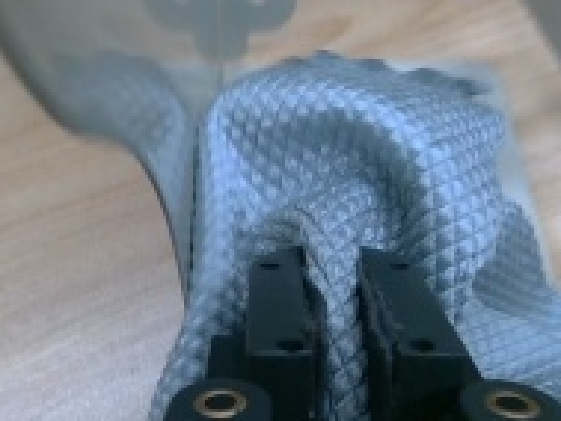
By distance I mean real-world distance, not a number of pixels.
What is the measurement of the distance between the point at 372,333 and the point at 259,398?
0.023 metres

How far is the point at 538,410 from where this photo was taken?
68mm

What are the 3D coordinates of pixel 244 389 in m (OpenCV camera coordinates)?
(-0.004, 0.020, 0.070)

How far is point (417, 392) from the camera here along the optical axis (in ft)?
0.248

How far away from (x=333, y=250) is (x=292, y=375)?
0.033 metres

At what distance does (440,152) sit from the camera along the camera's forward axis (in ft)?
0.385

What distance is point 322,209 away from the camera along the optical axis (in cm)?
11.5

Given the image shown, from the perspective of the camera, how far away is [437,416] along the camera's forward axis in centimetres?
7.6

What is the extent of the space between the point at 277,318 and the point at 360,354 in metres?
0.015

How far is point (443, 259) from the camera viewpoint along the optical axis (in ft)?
0.373

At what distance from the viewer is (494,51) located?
9.84 inches

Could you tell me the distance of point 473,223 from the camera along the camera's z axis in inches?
4.58

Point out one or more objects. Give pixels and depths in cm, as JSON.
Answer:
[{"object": "grey quilted cloth", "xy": [378, 161], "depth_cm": 12.2}]

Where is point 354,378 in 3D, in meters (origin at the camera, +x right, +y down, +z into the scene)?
(0.010, 0.024, 0.089)

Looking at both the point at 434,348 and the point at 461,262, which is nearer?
the point at 434,348

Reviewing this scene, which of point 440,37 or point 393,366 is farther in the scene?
point 440,37

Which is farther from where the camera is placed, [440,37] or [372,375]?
[440,37]

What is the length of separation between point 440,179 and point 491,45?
15.7 centimetres
